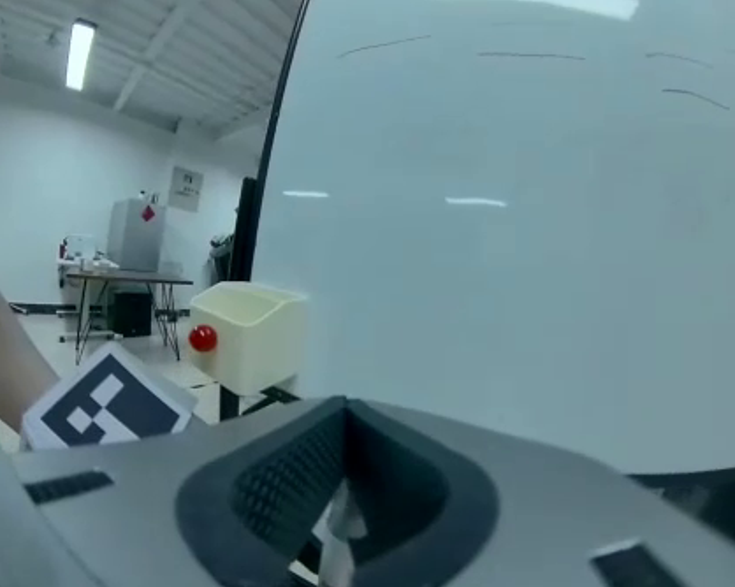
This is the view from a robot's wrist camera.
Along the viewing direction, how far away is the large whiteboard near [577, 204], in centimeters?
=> It's 22.2 cm away.
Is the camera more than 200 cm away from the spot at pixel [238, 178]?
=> yes
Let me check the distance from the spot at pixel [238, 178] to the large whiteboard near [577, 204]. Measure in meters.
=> Best guess: 4.745 m.
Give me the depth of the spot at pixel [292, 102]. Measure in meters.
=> I'd estimate 0.344 m.
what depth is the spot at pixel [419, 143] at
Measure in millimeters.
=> Around 278 mm.
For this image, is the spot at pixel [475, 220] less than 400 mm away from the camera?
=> yes
